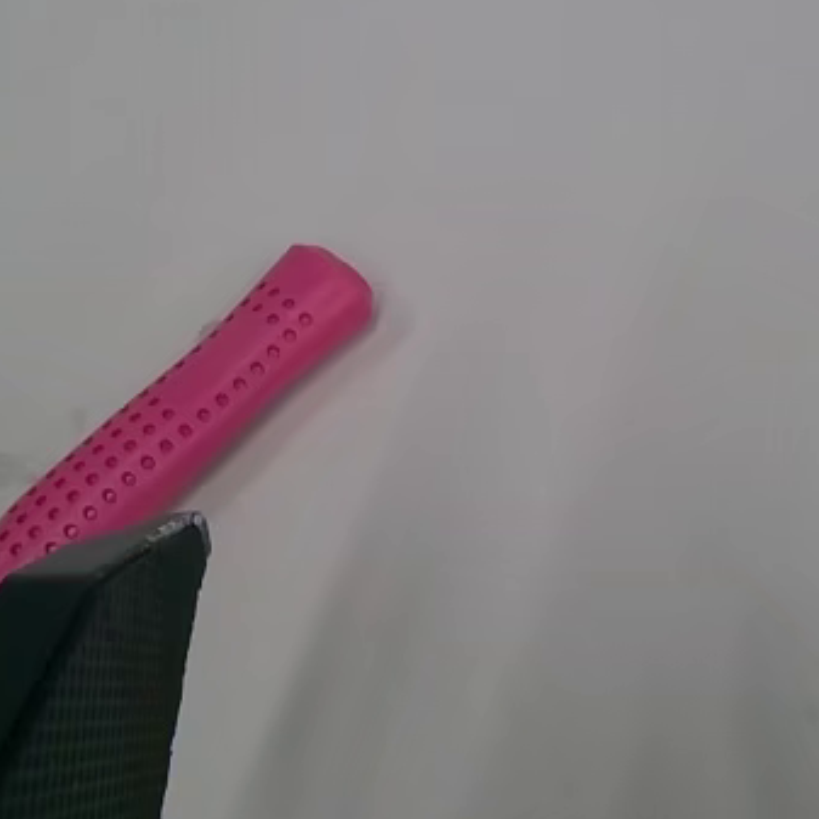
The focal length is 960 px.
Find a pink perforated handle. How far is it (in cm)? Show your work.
Pixel: (307, 307)
Endpoints: (119, 412), (189, 487)
Span in pixels = √((189 - 119)² + (487 - 412)²) = 103 px
True span ≈ 1.9 cm
Depth = focal length × true span / span in pixels = 960 × 1.9 / 103 = 17.7 cm
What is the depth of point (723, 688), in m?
0.153
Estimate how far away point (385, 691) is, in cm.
16.2
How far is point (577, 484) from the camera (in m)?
0.176
